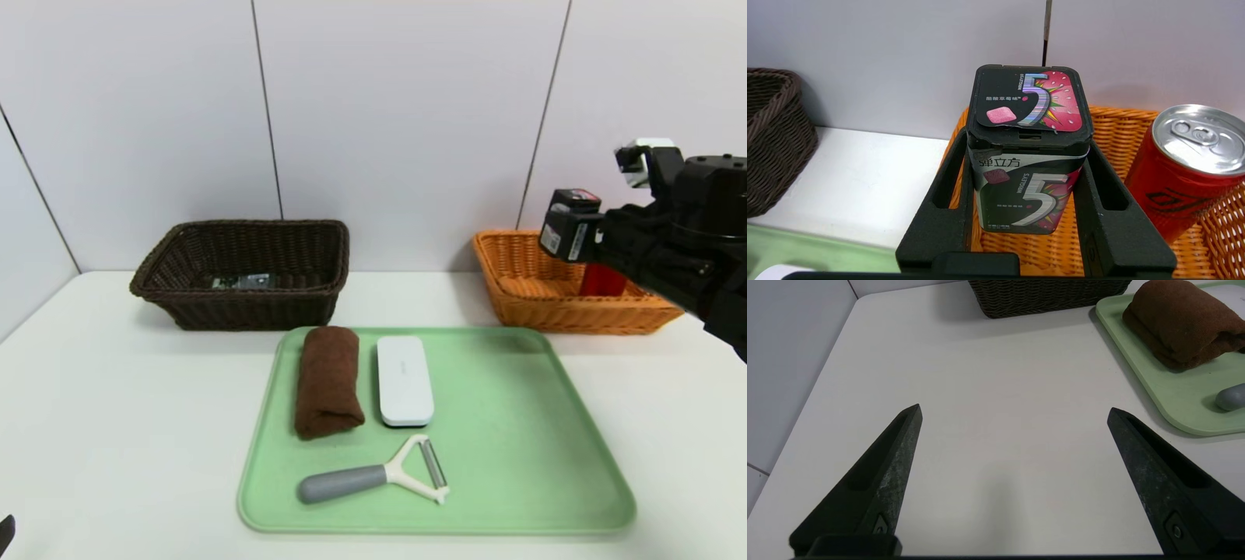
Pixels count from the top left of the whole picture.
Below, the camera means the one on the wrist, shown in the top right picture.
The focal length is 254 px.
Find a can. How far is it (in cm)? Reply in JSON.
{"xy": [1187, 167], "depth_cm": 13.9}
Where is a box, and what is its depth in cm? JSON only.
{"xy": [1027, 155], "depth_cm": 9.1}
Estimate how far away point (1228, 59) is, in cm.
21.7
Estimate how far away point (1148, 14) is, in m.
0.199
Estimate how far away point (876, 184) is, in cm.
33.1
